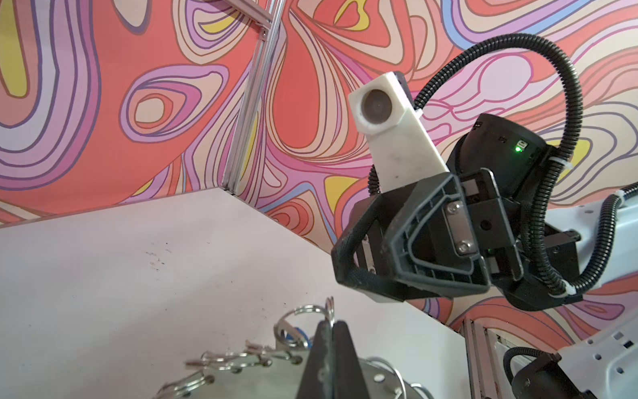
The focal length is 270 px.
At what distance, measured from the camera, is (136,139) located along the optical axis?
0.575 meters

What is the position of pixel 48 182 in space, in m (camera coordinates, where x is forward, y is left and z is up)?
(0.481, 0.458, 0.028)

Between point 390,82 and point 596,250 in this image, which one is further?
point 596,250

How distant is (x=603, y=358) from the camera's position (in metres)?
0.283

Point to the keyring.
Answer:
(234, 393)

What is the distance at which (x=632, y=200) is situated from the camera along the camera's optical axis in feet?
0.762

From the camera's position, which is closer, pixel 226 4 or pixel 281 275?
pixel 281 275

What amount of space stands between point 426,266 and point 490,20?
60.6cm

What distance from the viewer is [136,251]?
0.473 meters

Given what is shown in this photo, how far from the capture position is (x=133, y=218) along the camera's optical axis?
54.4cm

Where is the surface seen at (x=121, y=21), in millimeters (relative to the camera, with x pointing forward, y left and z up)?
(468, 340, 287)

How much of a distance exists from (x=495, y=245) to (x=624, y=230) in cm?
16.5

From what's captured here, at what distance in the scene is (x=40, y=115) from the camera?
436 mm

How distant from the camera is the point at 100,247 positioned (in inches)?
17.82

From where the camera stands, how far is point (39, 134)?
0.445m

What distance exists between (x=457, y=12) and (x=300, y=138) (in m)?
0.450

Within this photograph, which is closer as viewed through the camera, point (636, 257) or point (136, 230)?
point (636, 257)

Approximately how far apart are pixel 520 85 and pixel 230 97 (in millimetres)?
681
